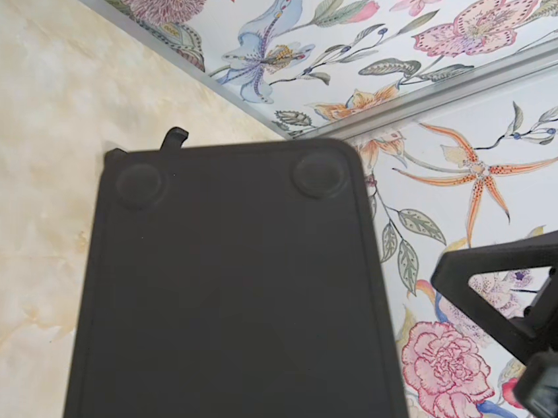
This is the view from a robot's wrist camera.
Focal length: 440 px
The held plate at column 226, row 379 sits 7.9 cm from the camera.
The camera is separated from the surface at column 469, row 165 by 78.0 cm.
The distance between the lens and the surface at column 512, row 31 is 67.8 cm.
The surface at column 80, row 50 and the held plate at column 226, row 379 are 32.9 cm apart.
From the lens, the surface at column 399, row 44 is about 63.3 cm away.
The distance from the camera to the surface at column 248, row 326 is 8.4 cm.
